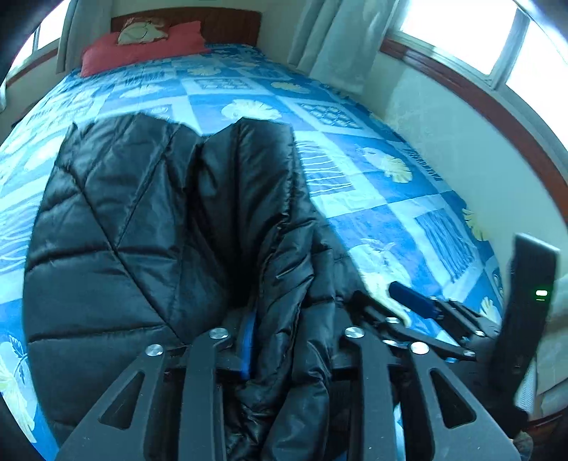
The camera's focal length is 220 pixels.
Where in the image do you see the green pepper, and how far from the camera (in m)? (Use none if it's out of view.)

none

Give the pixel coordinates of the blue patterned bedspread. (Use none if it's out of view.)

(373,199)

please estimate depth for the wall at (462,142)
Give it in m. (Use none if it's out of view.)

Roughly 0.444 m.

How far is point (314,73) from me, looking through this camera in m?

Roughly 0.621 m.

